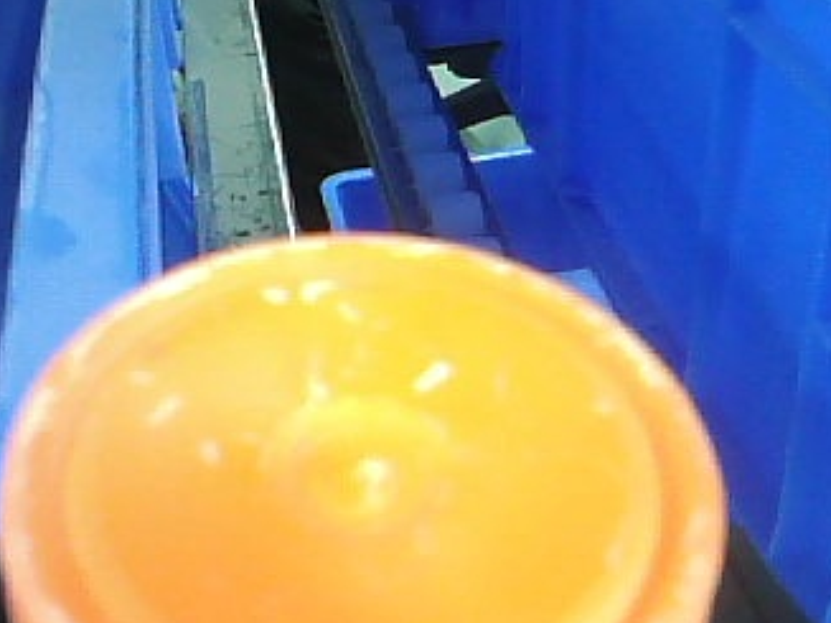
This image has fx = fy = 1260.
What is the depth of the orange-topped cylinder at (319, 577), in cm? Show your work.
True size ≈ 4.6 cm
Endpoints: (1, 577), (720, 577)
Size in pixels = 720 - 1 = 719 px
Depth = focal length * true size / size in pixels = 1260 * 4.6 / 719 = 8.1 cm
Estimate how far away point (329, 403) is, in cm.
8.5
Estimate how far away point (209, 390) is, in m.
0.085
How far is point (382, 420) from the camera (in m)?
0.084
